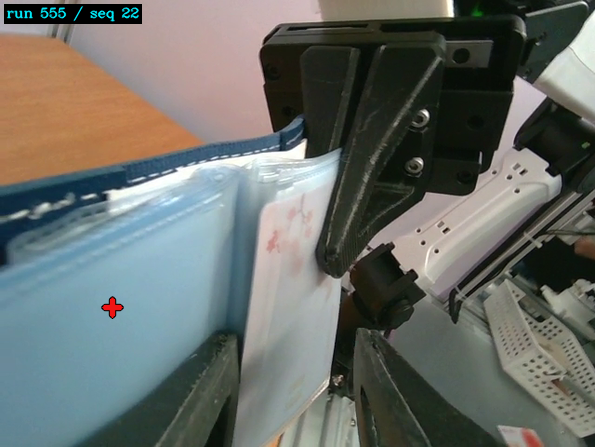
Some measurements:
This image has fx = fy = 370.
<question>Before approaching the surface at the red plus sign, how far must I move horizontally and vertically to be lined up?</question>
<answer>left by 2.9 cm / up by 3.5 cm</answer>
